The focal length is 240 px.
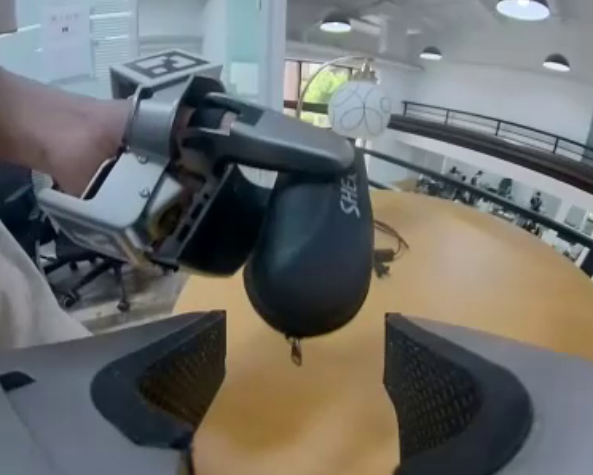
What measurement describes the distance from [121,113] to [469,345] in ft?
0.633

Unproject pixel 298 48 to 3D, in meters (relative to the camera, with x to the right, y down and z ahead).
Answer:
(0.030, -3.433, 3.597)

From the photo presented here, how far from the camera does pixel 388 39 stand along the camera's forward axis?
354.2cm

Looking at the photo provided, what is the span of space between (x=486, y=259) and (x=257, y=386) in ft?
1.877

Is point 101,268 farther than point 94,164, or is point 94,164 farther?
point 101,268

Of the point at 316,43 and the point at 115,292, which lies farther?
the point at 316,43

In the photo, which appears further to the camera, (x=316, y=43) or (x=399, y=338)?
(x=316, y=43)

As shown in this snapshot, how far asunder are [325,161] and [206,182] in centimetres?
8.9

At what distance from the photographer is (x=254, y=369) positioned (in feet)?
1.055

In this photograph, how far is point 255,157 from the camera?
0.438 ft

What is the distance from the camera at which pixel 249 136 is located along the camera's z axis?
0.124 m

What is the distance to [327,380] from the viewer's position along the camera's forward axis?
311mm

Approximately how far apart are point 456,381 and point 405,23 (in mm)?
5605

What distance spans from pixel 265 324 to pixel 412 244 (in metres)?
0.394

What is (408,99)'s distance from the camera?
199.06 inches

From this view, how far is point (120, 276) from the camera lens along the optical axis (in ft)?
4.106

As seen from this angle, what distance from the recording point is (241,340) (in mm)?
359

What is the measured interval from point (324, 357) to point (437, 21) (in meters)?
5.755

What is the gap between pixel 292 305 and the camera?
5.01 inches

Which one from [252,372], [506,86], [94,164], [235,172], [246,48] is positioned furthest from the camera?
[506,86]

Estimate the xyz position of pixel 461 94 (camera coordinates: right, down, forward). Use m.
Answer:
(3.668, -3.030, 4.082)

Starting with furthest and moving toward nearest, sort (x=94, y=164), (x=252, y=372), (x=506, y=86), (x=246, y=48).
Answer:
1. (x=506, y=86)
2. (x=246, y=48)
3. (x=252, y=372)
4. (x=94, y=164)

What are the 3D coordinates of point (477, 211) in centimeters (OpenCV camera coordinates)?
(62.9, -7.4, 71.9)
